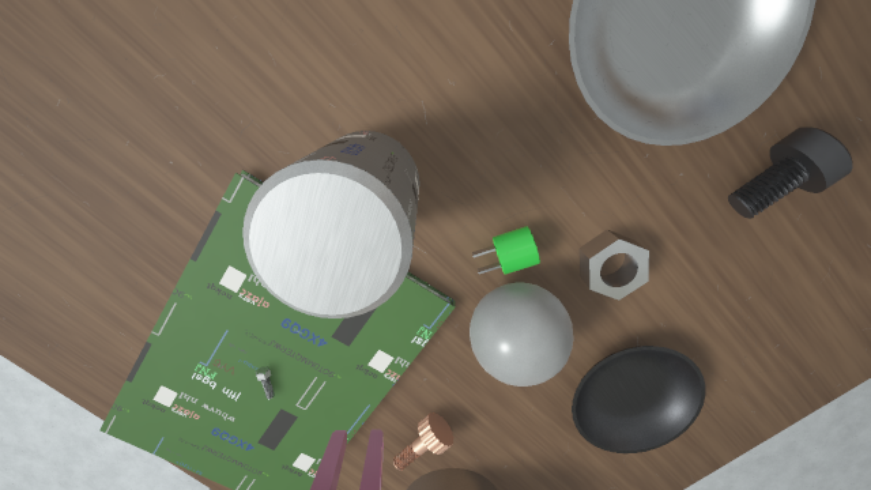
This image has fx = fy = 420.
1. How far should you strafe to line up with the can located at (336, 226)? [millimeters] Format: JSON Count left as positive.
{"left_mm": 16}
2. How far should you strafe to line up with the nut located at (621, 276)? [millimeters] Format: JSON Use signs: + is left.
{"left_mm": -151}
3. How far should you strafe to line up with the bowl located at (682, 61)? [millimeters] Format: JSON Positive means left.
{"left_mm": -169}
